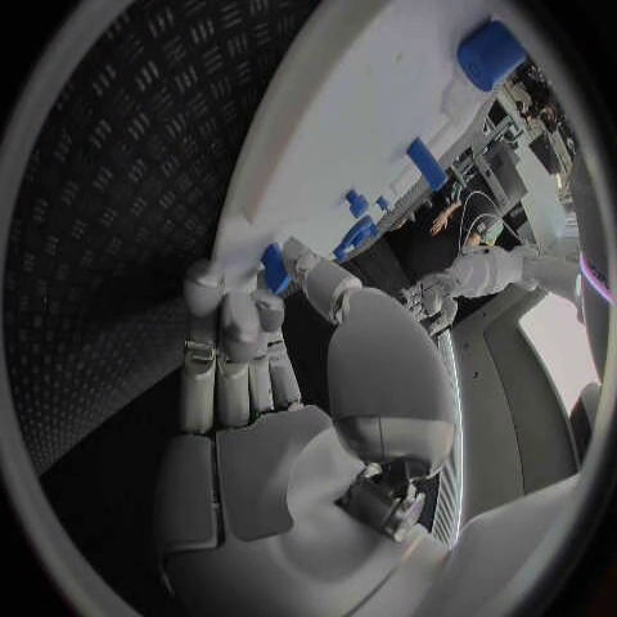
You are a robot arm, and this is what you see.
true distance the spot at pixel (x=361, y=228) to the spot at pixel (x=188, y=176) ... 0.237 metres.
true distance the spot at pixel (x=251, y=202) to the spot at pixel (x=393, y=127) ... 0.082 metres.
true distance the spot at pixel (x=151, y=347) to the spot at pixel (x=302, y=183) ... 0.139 metres.
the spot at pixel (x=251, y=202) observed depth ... 0.062 metres.
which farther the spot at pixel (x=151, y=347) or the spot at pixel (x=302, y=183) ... The spot at pixel (x=151, y=347).
